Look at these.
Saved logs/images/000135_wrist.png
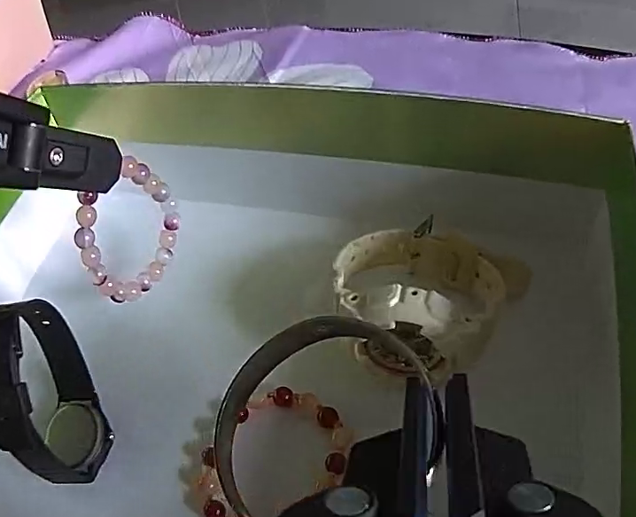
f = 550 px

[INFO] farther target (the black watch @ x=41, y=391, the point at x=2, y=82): the point at x=2, y=82
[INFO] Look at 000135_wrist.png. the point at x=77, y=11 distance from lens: 170.6 cm
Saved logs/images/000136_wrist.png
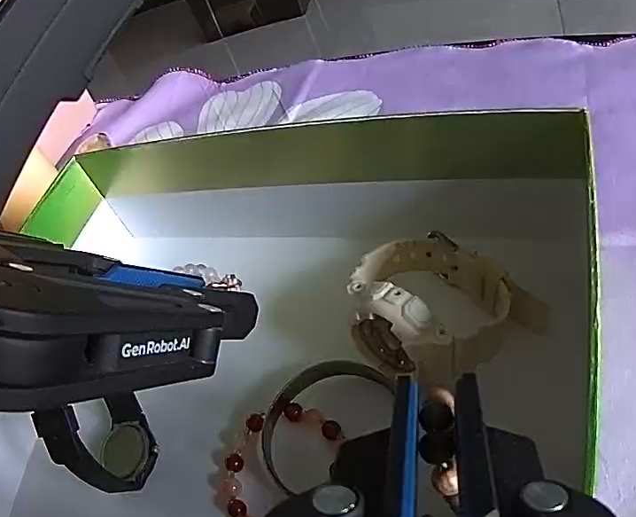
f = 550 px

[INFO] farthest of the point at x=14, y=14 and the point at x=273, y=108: the point at x=273, y=108
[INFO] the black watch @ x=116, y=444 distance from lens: 24.3 cm
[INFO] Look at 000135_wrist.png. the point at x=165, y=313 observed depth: 23.8 cm
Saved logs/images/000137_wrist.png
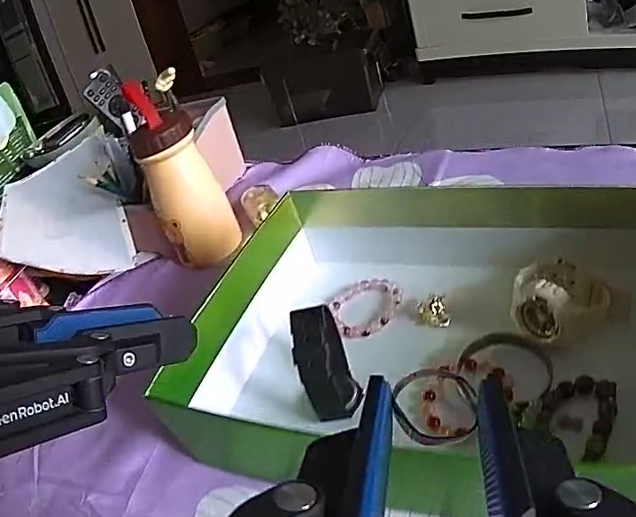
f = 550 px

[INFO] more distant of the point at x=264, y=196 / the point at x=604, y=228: the point at x=264, y=196
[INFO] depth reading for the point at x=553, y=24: 156.2 cm
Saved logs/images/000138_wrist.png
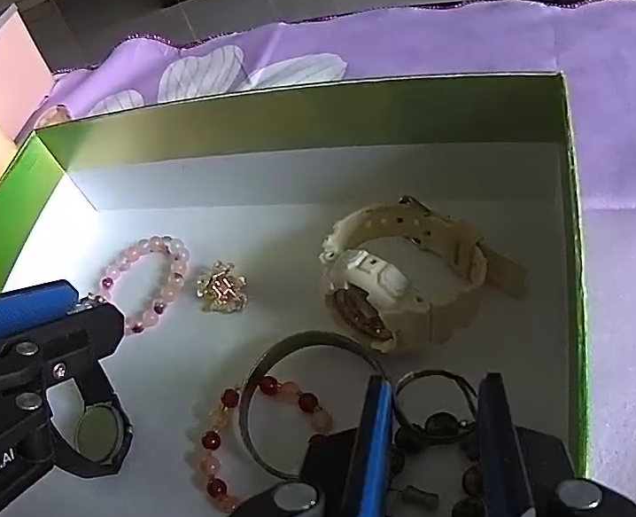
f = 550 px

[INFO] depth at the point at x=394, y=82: 20.0 cm
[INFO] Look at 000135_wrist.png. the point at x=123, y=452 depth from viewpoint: 19.9 cm
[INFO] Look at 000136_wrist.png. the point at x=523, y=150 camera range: 20.1 cm
